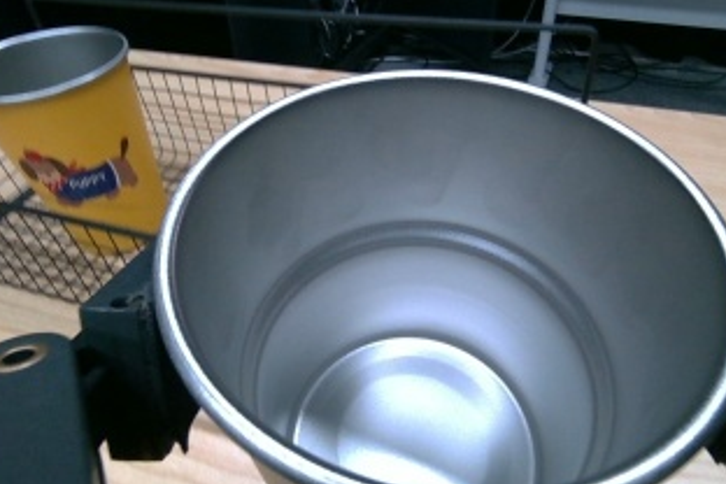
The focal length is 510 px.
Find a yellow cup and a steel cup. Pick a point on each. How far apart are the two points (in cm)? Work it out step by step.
Yellow cup: at (59, 129), depth ≈ 24.3 cm
Steel cup: at (450, 294), depth ≈ 11.5 cm
Gap across the image ≈ 18.3 cm
Depth gap = 24.3 − 11.5 = 12.8 cm
Total distance = √(gap across the image² + depth gap²) = √(18.3² + 12.8²) = 22.3 cm
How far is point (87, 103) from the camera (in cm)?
24.5
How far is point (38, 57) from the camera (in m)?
0.288
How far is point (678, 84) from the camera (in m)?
1.708
